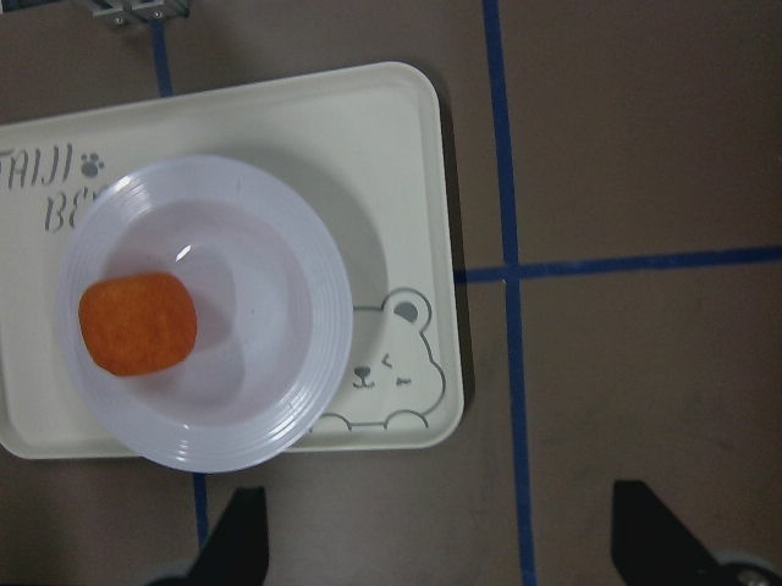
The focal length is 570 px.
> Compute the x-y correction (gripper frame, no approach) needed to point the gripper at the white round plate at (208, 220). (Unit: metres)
Left: 0.147 metres; up: 0.082 metres
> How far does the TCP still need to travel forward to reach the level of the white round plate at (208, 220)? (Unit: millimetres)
262 millimetres
